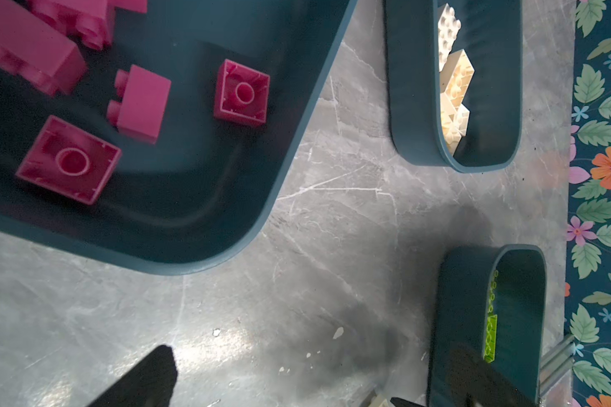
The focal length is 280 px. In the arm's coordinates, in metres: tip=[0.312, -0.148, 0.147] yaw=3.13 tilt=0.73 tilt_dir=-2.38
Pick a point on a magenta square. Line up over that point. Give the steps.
Magenta square: at (243, 84)
Going straight down, the gripper lands at: (214, 278)
Gap right in the picture ≈ 0.012 m
Gap up in the picture ≈ 0.126 m
Picture right, in the arm's axes = (cos(yaw), sin(yaw)) = (cos(3.13), sin(3.13)) = (-1.000, 0.012)
Picture up, in the arm's axes = (-sin(yaw), cos(yaw)) = (-0.012, -1.000)
Move = gap right × picture right + gap up × picture up = 0.012 × (-1.000, 0.012) + 0.126 × (-0.012, -1.000) = (-0.014, -0.126) m
Goal = tip + move = (0.312, -0.148) + (-0.014, -0.126) = (0.298, -0.274) m
Distance to move = √((-0.014)² + (-0.126)²) = 0.127 m
Lined up before moving (within 0.02 m)? 0.127 ≥ 0.02, so no
